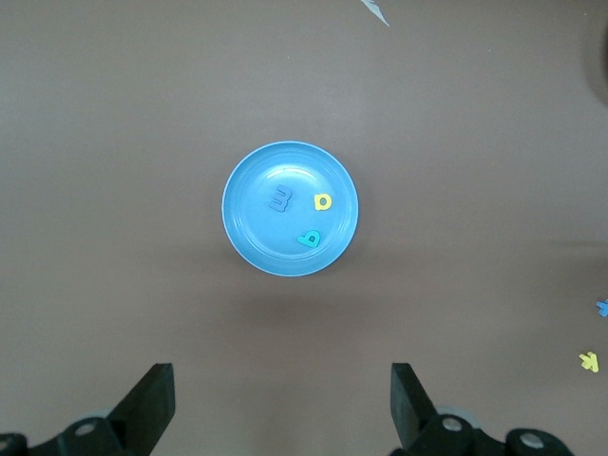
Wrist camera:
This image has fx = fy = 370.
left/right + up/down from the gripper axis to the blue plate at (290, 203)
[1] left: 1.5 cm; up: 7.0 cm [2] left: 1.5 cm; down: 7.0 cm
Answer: [1] left: 1.5 cm; up: 7.0 cm
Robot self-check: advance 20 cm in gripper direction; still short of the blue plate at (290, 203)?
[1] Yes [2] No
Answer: [1] Yes
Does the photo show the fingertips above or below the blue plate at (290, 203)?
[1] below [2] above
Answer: [1] below
